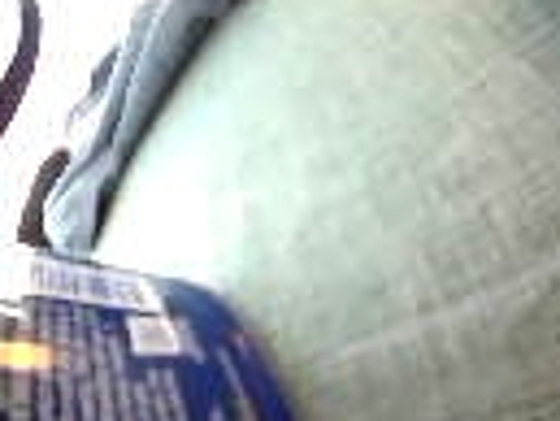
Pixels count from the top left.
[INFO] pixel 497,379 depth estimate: 4.4cm.
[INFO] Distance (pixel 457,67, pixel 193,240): 11.3cm.
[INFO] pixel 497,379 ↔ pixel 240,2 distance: 22.2cm.
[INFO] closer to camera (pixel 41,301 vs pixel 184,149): Pixel 41,301.
